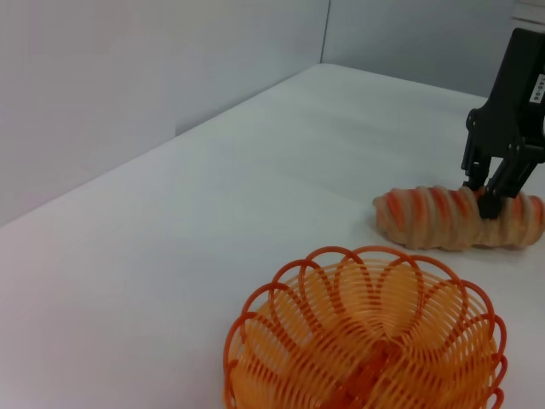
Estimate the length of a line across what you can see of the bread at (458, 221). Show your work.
Actual size ≈ 4.7 cm
Edge pixels: (458, 189), (458, 250)
Apparent size = 250 - 189 = 61 px
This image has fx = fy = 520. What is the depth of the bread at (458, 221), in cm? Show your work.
Distance from the camera = focal length × actual size / apparent size = 520 × 4.7 / 61 = 40.1 cm
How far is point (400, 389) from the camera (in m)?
0.279
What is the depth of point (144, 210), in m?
0.431
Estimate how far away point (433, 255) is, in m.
0.407
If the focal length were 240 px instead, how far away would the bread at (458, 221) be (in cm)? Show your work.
Distance from the camera = focal length × actual size / apparent size = 240 × 4.7 / 61 = 18.5 cm
